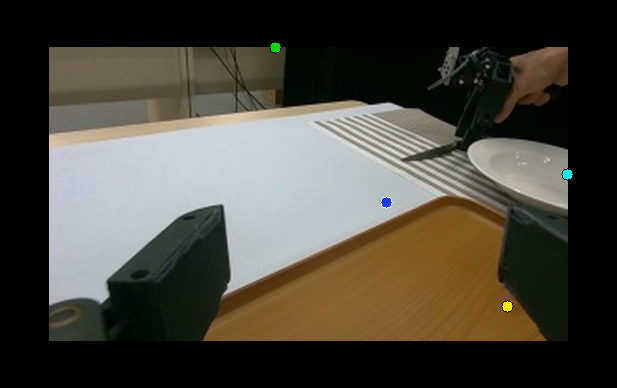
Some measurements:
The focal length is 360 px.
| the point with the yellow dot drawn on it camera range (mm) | 260 |
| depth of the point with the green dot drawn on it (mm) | 1682 |
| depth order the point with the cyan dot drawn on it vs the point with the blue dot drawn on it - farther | point with the cyan dot drawn on it |
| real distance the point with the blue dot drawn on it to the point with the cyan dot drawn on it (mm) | 275 |
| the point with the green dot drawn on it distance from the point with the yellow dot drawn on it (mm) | 1640 |
